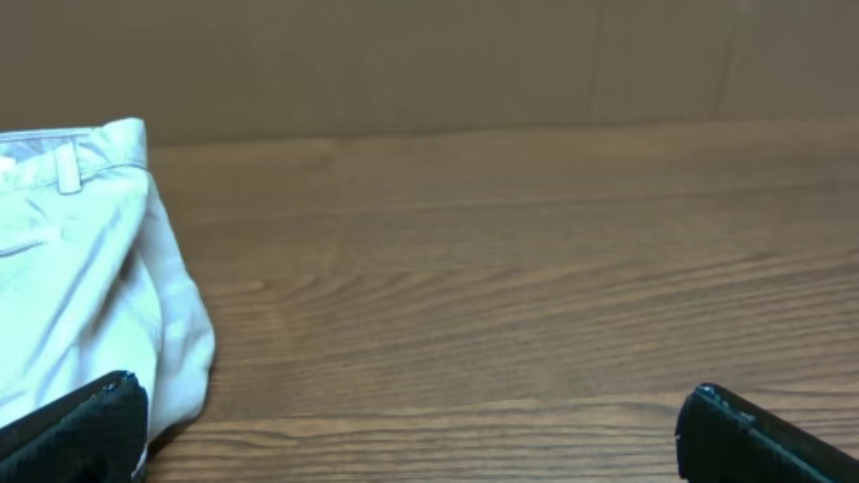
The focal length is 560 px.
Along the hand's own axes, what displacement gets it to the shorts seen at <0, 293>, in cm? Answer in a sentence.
The gripper should go 20.2cm to the left, 8.5cm down and 15.3cm forward.
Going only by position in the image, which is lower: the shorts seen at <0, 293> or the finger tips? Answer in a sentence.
In the image, the finger tips appear lower than the shorts seen at <0, 293>.
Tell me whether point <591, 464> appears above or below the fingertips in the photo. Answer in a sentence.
In the photo, point <591, 464> is below the fingertips.
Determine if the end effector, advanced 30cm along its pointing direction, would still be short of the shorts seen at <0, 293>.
no
